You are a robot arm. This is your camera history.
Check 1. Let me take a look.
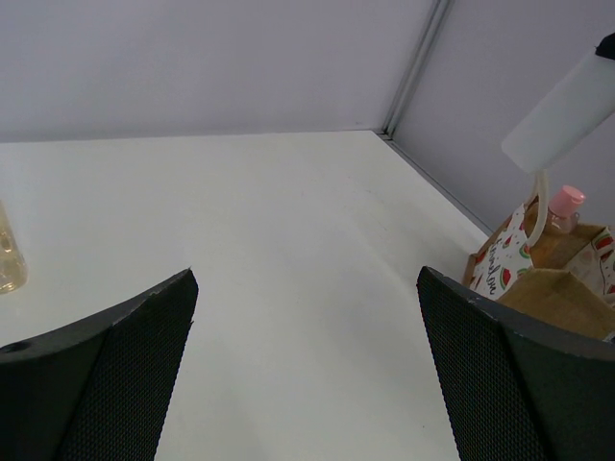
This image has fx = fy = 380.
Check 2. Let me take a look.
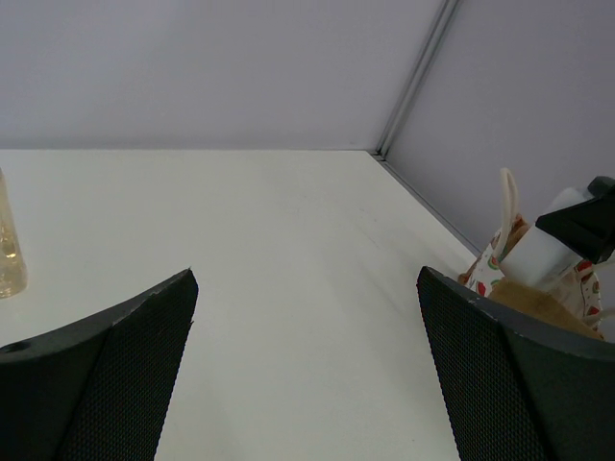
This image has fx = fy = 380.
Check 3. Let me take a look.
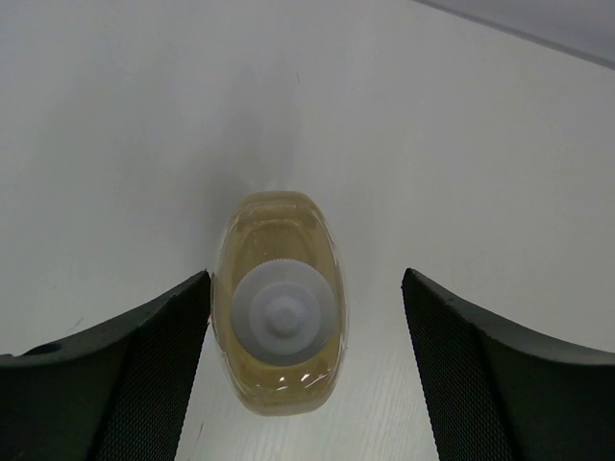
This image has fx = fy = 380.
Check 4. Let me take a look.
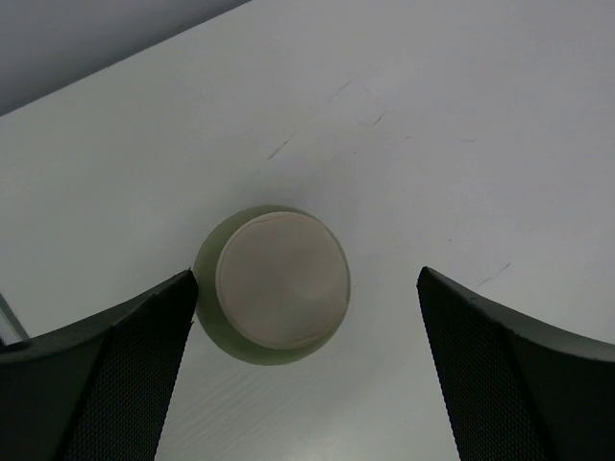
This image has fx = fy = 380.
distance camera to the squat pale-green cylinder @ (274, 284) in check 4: 12.9 cm
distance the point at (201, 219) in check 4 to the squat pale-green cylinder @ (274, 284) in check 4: 16.8 cm
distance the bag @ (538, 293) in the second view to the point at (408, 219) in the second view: 37.6 cm
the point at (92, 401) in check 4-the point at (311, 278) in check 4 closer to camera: the point at (92, 401) in check 4
